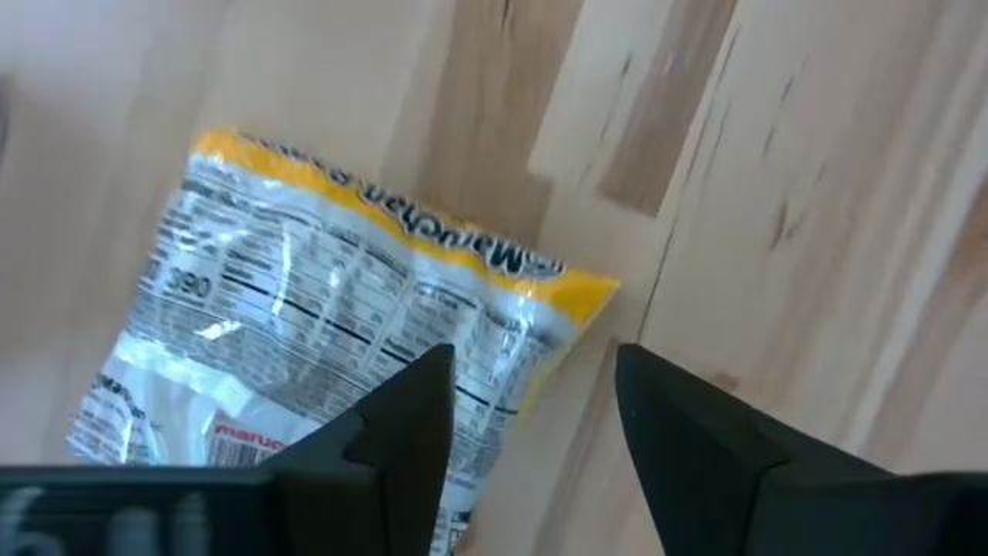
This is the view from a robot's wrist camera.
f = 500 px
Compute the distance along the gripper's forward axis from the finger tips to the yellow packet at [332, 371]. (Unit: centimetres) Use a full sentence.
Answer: To be level with the yellow packet at [332, 371], the gripper must still advance 1.6 cm.
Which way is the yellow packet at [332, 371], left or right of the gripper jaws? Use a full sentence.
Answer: For alignment with the yellow packet at [332, 371], the direction of travel is left.
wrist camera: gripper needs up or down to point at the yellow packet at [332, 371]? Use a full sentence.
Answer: In my own camera frame, to point at the yellow packet at [332, 371] I have to go down.
